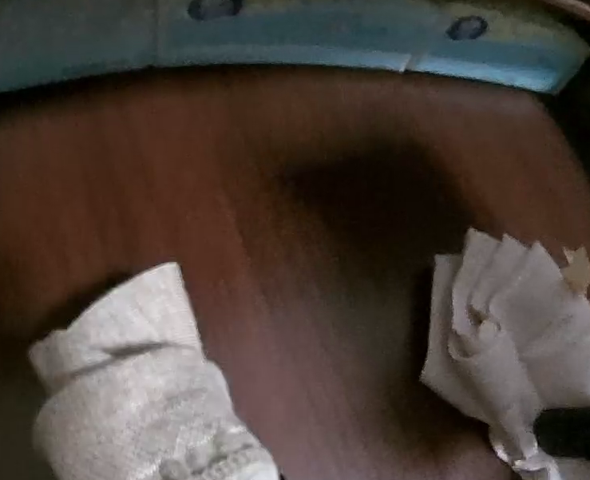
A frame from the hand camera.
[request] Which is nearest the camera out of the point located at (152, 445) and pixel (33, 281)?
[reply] The point located at (152, 445)
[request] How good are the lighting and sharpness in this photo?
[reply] The photo is dimly lit and rather soft, with dark shadows on the surface.
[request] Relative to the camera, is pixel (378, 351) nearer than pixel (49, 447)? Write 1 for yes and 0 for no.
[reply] 0
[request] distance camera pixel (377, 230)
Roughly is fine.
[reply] 19 cm
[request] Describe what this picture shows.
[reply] A folded, pale grey fabric item and a fanned-out bundle of whitish, tissue-like material sit on a dark brown surface, with a blue patterned edge along the top.
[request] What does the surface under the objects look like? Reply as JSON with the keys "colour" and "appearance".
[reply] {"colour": "dark reddish brown", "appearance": "smooth and wood-like"}
